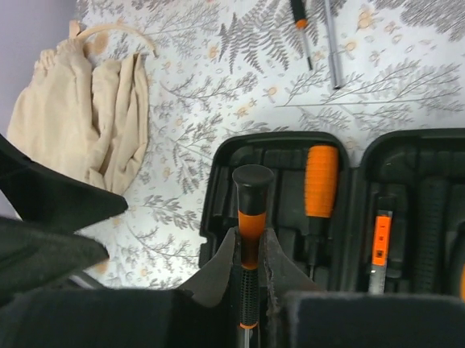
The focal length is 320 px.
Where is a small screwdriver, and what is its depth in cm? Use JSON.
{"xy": [322, 157], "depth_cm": 27.0}
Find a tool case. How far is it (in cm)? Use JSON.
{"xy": [438, 179], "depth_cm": 23.3}
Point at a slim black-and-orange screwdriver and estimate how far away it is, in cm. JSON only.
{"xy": [252, 179], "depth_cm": 12.0}
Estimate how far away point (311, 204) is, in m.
0.27
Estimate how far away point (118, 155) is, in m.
0.42
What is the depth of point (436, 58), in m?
0.26
